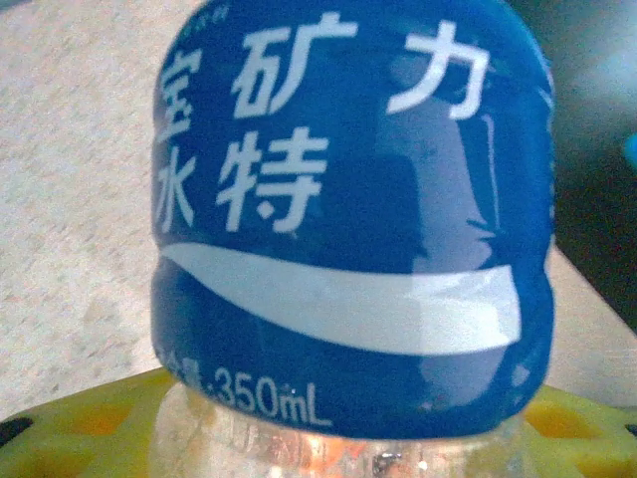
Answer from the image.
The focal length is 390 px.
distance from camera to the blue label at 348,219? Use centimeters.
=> 5.8 cm
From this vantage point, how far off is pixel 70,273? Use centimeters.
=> 23.2 cm
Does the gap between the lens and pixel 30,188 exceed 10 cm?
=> yes
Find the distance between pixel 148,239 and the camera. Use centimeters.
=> 26.3 cm
